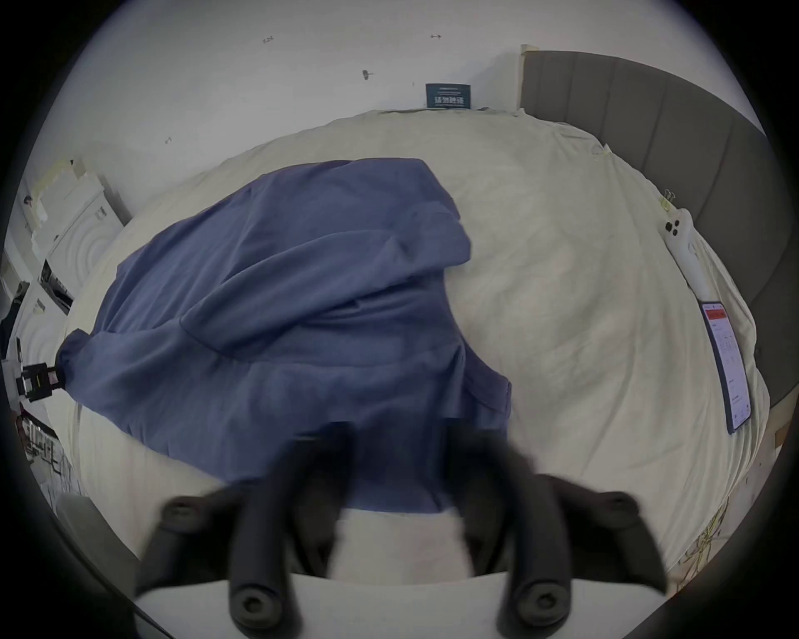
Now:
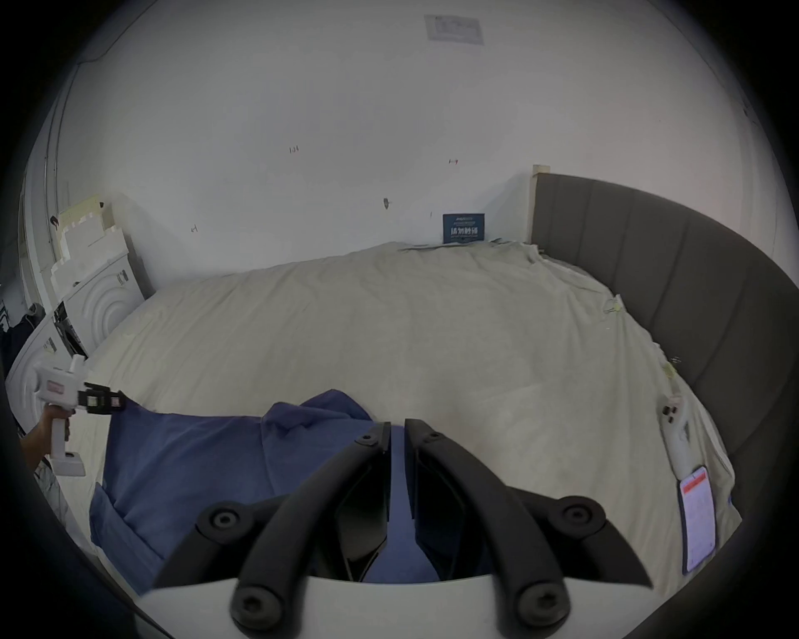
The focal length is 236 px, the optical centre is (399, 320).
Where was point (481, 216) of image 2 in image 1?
[466, 87]
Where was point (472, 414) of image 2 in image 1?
[453, 177]
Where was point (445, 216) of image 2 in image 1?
[428, 85]
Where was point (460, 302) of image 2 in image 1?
[440, 128]
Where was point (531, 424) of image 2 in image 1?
[520, 188]
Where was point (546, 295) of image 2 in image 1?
[531, 132]
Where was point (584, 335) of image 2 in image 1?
[570, 156]
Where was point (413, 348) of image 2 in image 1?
[389, 148]
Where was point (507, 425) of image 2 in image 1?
[493, 185]
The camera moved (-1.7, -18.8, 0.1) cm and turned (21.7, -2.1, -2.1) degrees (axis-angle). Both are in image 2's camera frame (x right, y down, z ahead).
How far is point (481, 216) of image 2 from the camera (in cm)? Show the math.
Same point in image 1: (466, 87)
Lens distortion: too large to triangulate
Depth ≈ 88.3 cm
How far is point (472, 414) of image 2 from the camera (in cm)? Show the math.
Same point in image 1: (453, 177)
Lens distortion: too large to triangulate
Depth ≈ 28.4 cm
